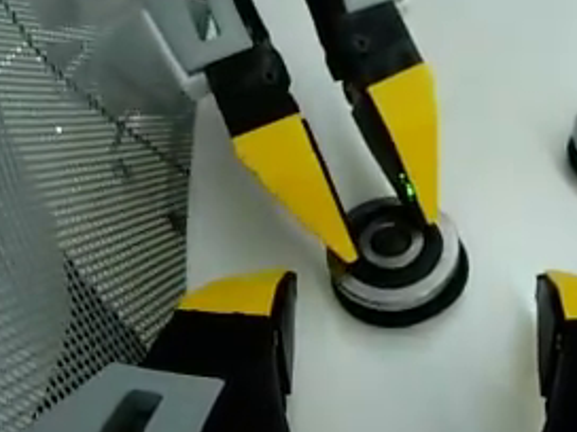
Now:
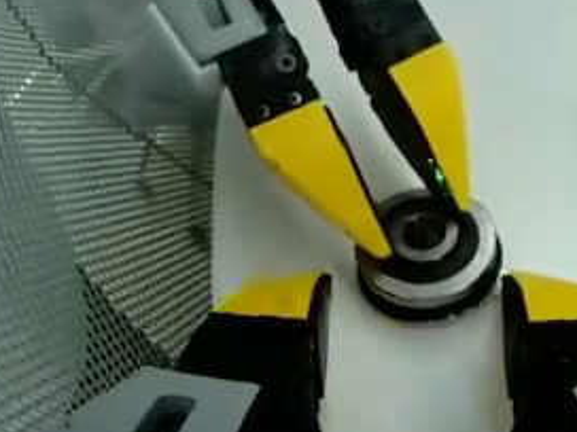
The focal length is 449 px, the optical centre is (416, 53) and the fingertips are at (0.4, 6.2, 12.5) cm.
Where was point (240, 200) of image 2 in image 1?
[217, 196]
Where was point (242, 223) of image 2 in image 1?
[219, 219]
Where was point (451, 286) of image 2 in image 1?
[414, 291]
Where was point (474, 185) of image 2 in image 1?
[441, 201]
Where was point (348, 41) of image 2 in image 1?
[334, 50]
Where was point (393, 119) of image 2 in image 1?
[371, 131]
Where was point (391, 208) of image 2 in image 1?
[360, 216]
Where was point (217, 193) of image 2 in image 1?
[193, 186]
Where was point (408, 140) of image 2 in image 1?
[384, 152]
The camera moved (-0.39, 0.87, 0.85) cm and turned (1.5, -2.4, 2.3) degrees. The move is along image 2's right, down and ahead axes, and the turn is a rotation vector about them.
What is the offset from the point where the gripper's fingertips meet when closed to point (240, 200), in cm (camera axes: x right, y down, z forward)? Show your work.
In image 1: (217, 196)
Lens distortion: too large to triangulate
Estimated depth ≈ 16.2 cm
Right of the camera ≈ -7.0 cm
Down from the camera ≈ 5.8 cm
Offset = (right, down, depth) - fingertips = (-7.0, 5.8, 16.2) - (0.4, 6.2, 12.5) = (-7.4, -0.4, 3.7) cm
Between the fingers? no
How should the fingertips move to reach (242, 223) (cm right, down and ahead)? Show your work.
In image 1: (219, 219)
Lens distortion: too large to triangulate
Estimated depth ≈ 15.1 cm
Right of the camera ≈ -6.5 cm
Down from the camera ≈ 6.4 cm
Offset = (right, down, depth) - fingertips = (-6.5, 6.4, 15.1) - (0.4, 6.2, 12.5) = (-6.9, 0.2, 2.6) cm
Between the fingers? no
